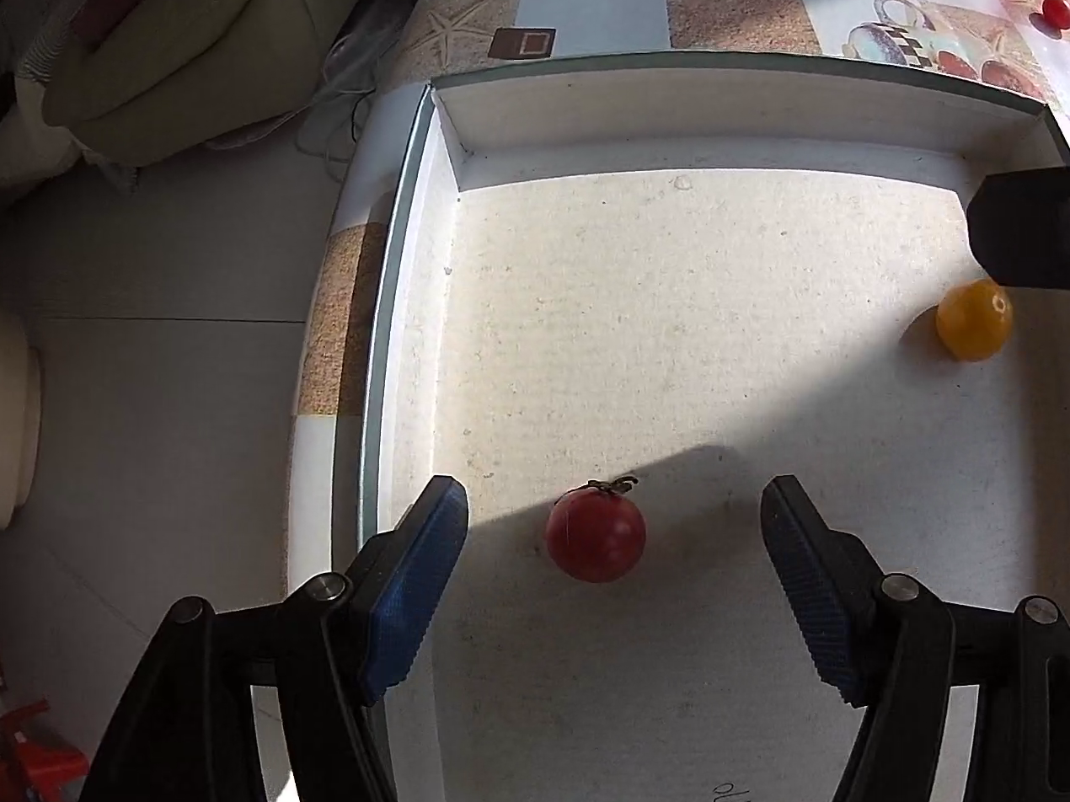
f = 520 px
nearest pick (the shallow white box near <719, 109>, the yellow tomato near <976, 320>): The yellow tomato.
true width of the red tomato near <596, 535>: 2.4 cm.
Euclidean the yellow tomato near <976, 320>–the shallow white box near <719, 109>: 9.9 cm.
